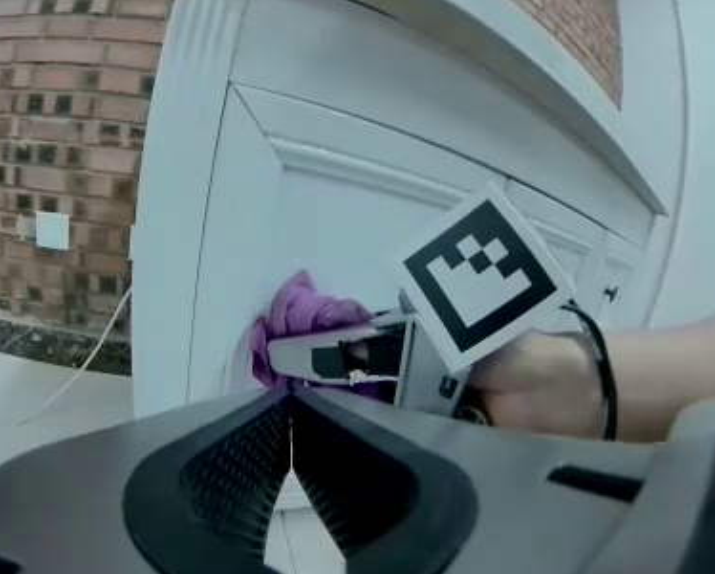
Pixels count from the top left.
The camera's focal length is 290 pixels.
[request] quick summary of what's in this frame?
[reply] A hand-held gripper with a square black-and-white marker presses a purple cloth against a white panelled surface, with a person's wrist at the right and another gripper's dark jaws in the foreground.
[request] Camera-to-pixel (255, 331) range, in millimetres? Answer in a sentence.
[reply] Pixel (255, 331) sits about 215 mm away.
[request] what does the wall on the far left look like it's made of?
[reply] It looks like brick, or a brick-patterned covering.
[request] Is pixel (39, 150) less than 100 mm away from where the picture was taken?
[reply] Nope
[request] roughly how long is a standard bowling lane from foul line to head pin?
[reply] About 18.3 m (60 ft)
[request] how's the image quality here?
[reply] A bit soft, with wide-angle distortion
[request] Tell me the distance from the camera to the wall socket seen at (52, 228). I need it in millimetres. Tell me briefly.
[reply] 418 mm.
